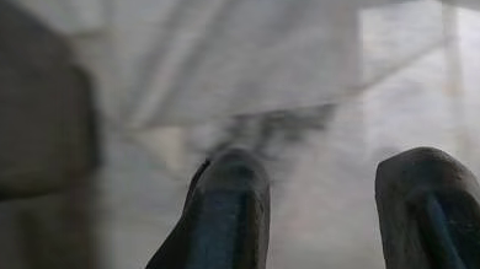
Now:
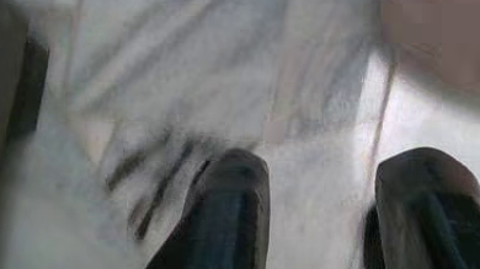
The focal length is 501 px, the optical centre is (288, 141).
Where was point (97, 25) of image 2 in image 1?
[134, 35]
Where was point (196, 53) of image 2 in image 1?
[243, 32]
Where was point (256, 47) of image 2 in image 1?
[302, 6]
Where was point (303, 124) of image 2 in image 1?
[375, 68]
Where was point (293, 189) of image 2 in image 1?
[384, 137]
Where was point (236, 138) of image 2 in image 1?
[312, 102]
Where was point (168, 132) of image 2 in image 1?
[240, 117]
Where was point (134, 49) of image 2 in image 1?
[179, 48]
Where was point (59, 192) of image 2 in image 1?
[150, 212]
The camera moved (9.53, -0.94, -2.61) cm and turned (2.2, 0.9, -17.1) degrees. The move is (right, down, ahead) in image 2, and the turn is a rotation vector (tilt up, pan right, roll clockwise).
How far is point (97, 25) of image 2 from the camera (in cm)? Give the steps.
Same point in image 1: (134, 35)
Lens distortion: small
Corrected for the turn = (134, 35) rotated by (-2.2, -0.9, 17.1) degrees = (162, 13)
Shift in x = 162 - 97 = 65 px
Pixels from centre = 162 - 288 = -126 px
Depth = (focal length × move right - pixels from centre × move ahead) / shift = (501 × 9.53 - (-126) × (-2.61)) / 65 = (4774.53 - 328.86) / 65 = 4445.67 / 65 = 68.4 cm
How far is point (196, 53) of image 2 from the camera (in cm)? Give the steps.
Same point in image 1: (243, 32)
Lens distortion: small
Corrected for the turn = (243, 32) rotated by (-2.2, -0.9, 17.1) degrees = (267, 42)
Shift in x = 267 - 196 = 71 px
Pixels from centre = 267 - 288 = -21 px
Depth = (focal length × move right - pixels from centre × move ahead) / shift = (501 × 9.53 - (-21) × (-2.61)) / 71 = (4774.53 - 54.81) / 71 = 4719.72 / 71 = 66.5 cm
